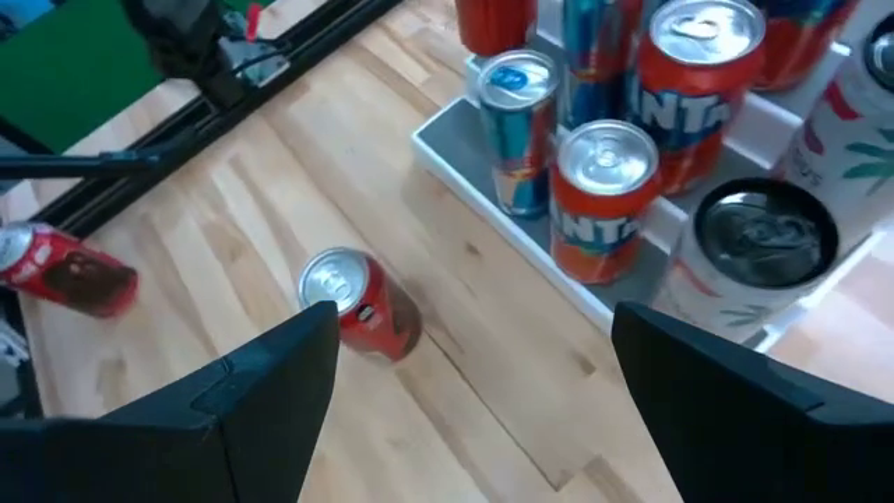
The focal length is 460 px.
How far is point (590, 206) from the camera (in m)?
0.261
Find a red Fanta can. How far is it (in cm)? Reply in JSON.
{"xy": [700, 56], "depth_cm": 23.4}
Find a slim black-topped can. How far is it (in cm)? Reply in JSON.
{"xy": [756, 250], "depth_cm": 18.9}
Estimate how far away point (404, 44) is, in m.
0.591
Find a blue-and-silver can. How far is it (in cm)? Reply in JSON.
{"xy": [520, 74], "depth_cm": 29.1}
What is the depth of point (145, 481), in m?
0.046
